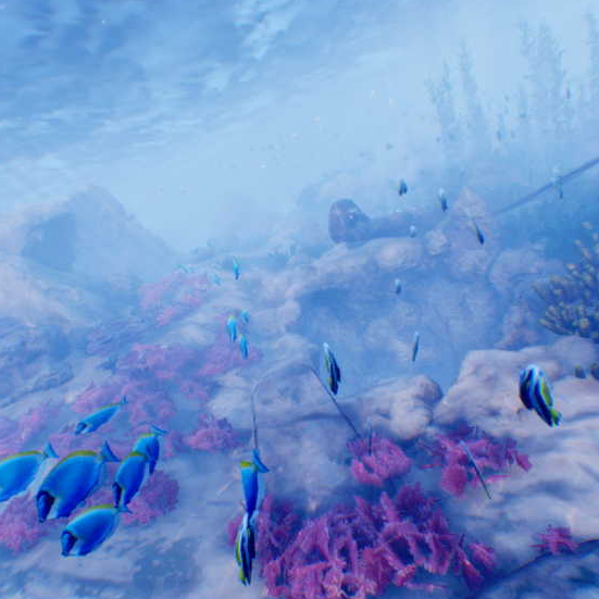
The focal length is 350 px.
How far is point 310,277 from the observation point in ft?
56.9

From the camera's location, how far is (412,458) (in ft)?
22.0

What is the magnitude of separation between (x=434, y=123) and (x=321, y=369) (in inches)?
1989

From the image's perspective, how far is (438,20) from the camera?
33.3 meters

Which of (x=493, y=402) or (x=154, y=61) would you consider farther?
(x=154, y=61)

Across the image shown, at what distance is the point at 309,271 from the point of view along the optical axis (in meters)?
17.6

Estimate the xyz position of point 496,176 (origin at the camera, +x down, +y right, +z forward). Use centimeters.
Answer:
(-692, 1109, 2041)

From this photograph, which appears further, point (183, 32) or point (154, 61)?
point (154, 61)

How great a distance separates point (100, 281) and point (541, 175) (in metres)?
25.7

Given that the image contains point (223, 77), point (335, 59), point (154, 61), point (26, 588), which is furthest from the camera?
point (335, 59)

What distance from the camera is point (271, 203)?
183 ft

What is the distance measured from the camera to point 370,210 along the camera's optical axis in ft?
94.4

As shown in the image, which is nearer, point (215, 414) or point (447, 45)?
point (215, 414)

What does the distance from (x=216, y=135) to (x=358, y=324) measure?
37132 millimetres

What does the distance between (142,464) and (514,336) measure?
366 inches

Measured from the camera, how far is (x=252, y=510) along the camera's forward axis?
99.4 inches

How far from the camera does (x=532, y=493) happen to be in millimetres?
5236

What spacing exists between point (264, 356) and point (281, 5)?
1713cm

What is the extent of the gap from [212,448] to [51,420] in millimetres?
5446

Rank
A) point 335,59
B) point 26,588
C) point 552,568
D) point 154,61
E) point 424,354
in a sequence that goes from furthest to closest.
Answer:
point 335,59 → point 154,61 → point 424,354 → point 26,588 → point 552,568

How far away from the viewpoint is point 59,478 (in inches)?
117

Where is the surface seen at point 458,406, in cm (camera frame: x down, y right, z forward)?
(217, 320, 715)

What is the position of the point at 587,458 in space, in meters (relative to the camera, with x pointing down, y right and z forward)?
(2.38, 4.29, 5.34)
